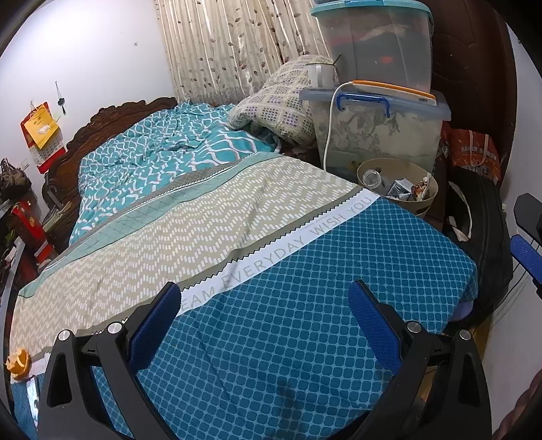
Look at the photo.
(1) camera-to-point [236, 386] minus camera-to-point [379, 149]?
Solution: -14.0 in
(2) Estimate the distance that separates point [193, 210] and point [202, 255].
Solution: 7.1 in
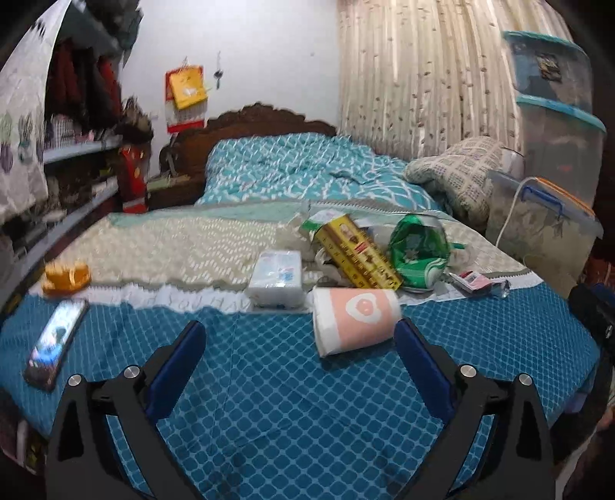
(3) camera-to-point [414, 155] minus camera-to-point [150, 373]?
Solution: 58.9 in
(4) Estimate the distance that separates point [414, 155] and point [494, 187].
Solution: 45.8 in
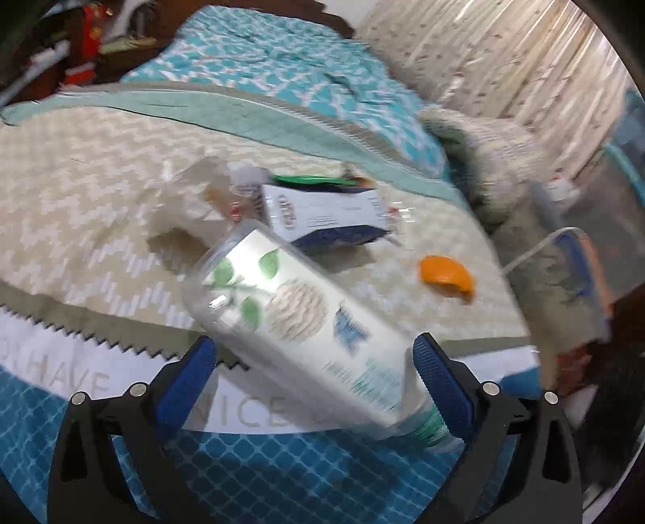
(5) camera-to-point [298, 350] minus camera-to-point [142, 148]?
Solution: -3.9 in
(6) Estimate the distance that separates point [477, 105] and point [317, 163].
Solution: 52.8 in
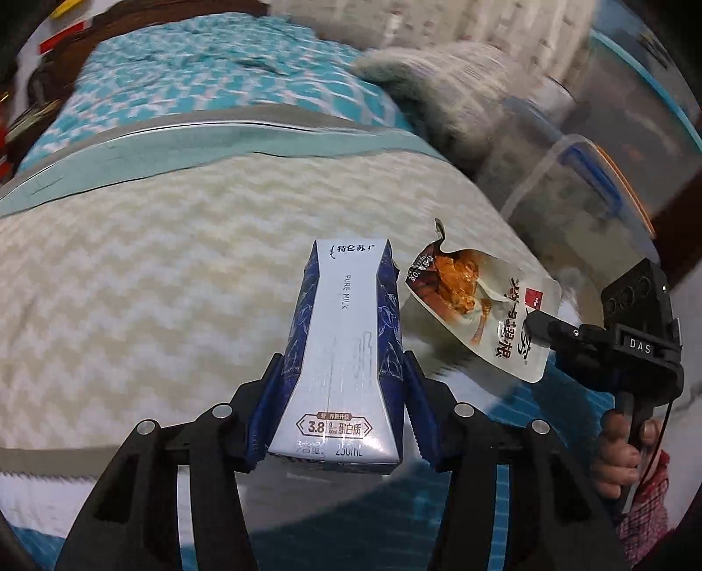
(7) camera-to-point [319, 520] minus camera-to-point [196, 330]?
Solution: -1.8 in
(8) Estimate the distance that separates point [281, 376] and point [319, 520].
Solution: 3.4 in
